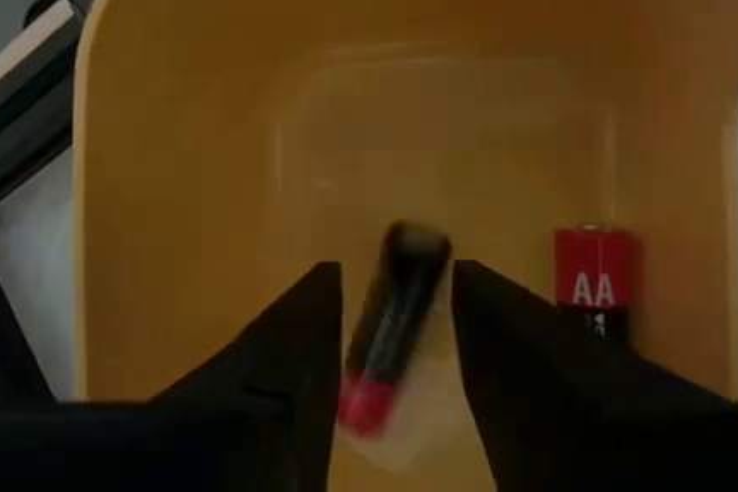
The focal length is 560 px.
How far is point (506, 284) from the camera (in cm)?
9.3
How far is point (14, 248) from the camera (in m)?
0.175
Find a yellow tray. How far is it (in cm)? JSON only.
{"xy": [183, 134], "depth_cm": 11.4}
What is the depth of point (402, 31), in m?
0.128
